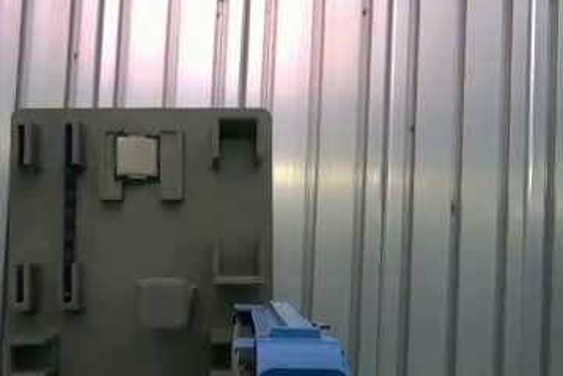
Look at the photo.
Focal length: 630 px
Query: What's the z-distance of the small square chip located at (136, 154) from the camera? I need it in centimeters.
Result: 48.9 cm
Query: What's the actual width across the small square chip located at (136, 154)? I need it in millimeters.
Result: 33 mm
